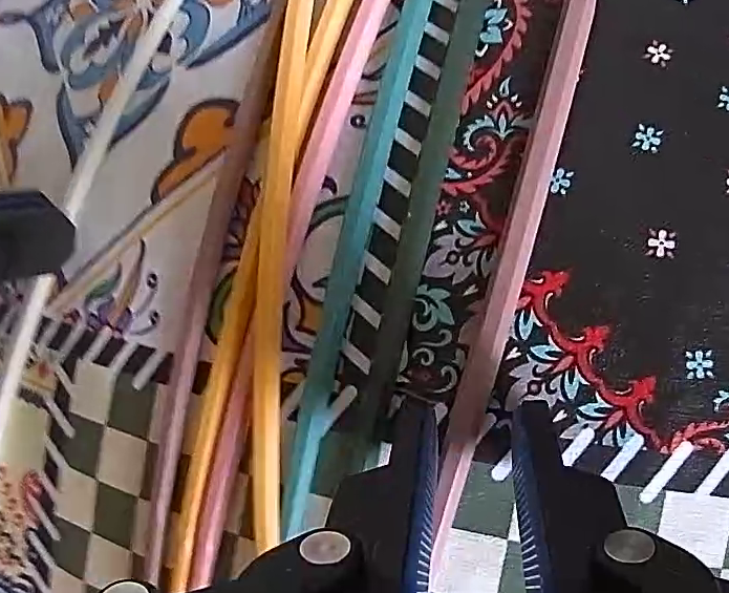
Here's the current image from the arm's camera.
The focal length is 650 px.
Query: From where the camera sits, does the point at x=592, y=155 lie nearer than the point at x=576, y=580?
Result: nope
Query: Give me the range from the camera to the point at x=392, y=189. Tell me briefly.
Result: Close to 14.4 cm.
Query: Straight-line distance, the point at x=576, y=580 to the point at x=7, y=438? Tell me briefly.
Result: Straight line: 16.5 cm.
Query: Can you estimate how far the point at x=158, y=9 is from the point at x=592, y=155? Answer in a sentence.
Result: That's roughly 13.9 cm.
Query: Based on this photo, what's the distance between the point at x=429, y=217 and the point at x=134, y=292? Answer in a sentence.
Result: They're about 8.0 cm apart.
